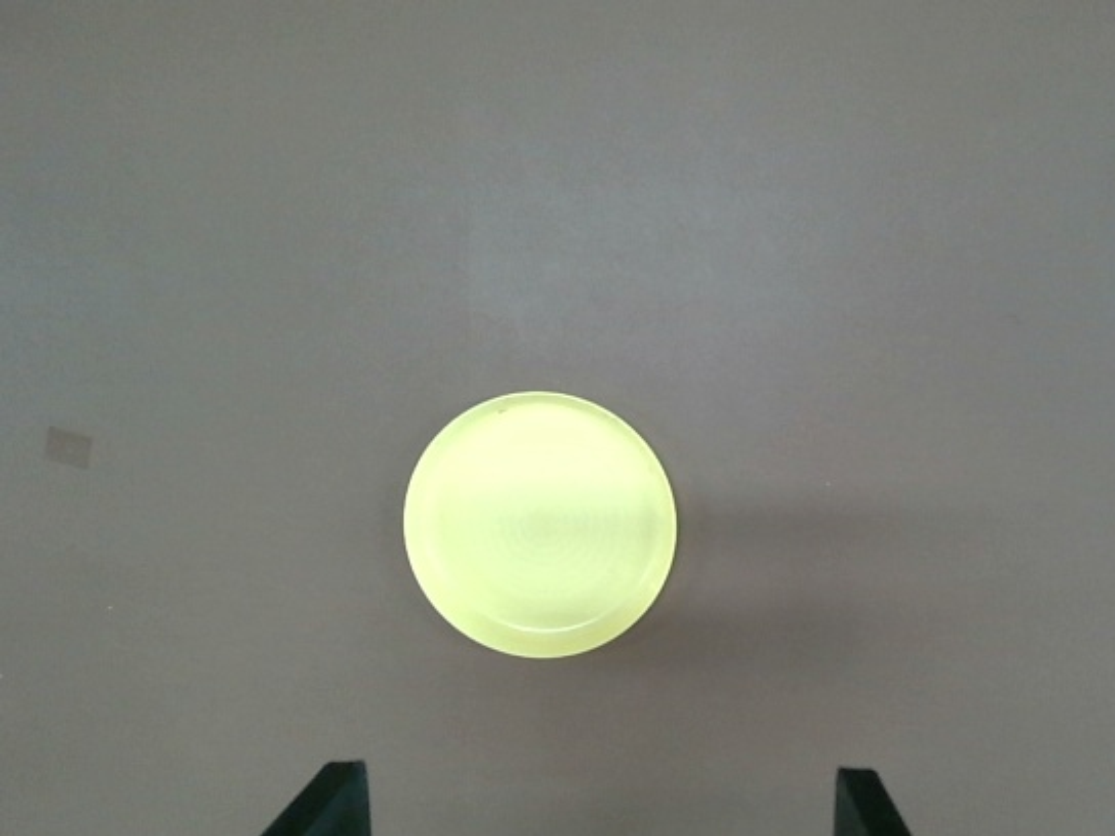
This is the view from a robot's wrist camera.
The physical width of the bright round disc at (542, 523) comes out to 18.8 cm.
